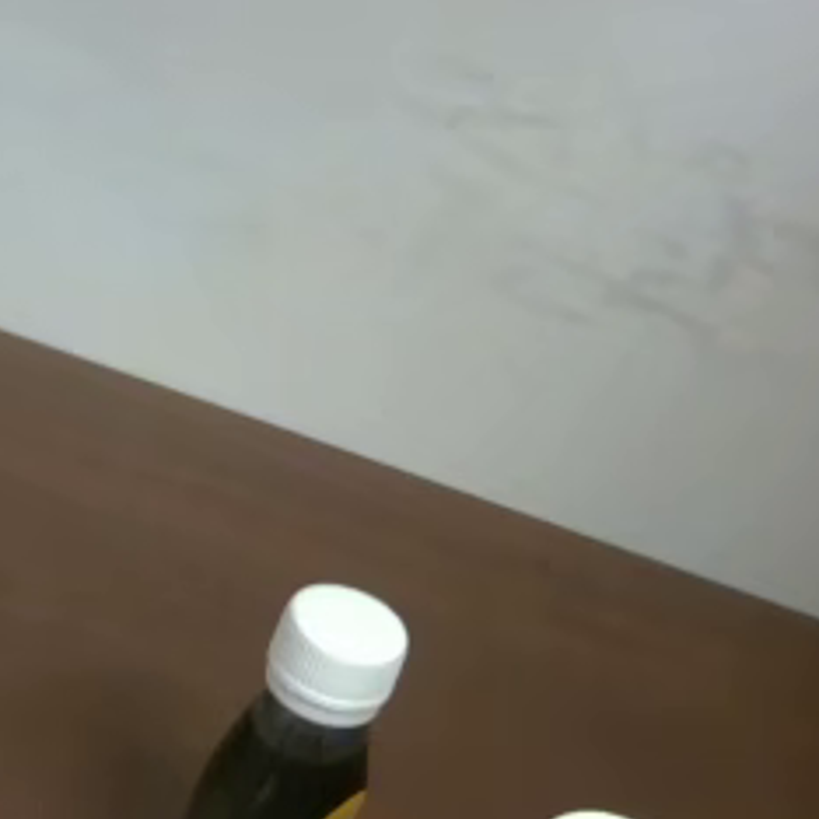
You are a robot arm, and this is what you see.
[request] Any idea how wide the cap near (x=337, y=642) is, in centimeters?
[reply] 2.9 centimeters
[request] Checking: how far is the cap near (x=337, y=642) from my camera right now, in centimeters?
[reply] 25.7 centimeters
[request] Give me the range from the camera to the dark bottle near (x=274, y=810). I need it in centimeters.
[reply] 26.9 centimeters
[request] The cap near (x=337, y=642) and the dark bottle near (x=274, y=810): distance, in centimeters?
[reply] 4.5 centimeters
